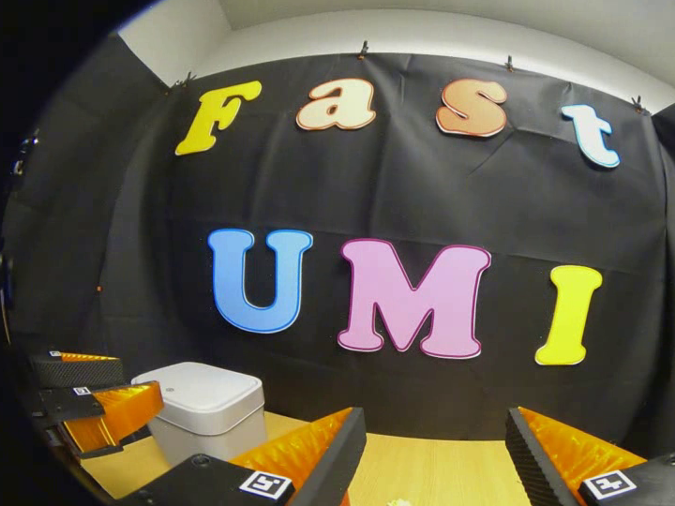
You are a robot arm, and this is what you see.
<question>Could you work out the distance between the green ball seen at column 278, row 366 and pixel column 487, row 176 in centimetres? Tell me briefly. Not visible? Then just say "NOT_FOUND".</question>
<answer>NOT_FOUND</answer>
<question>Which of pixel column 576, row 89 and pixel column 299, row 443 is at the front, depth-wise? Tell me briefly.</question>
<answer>Pixel column 299, row 443 is closest.</answer>
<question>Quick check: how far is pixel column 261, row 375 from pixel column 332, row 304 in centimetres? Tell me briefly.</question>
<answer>My estimate is 33.7 centimetres.</answer>
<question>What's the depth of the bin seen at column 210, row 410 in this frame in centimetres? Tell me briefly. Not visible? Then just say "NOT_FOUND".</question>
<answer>About 35.7 centimetres from the camera.</answer>
